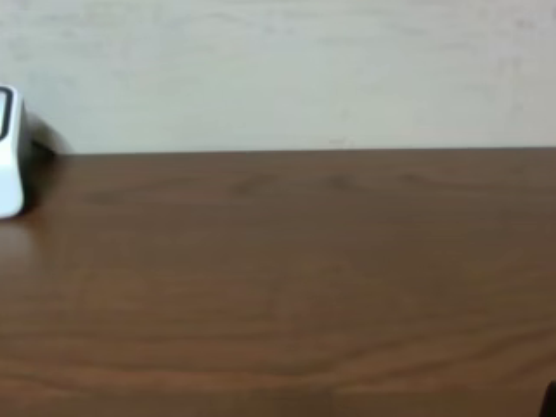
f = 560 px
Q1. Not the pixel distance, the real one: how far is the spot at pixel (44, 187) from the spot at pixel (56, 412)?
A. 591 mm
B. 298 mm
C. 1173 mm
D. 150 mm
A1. B.

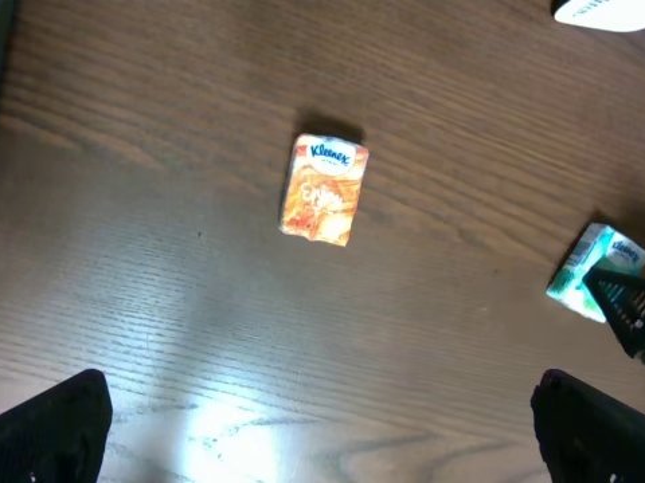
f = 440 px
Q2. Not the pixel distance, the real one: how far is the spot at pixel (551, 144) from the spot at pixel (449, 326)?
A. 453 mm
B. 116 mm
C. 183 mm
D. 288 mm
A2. C.

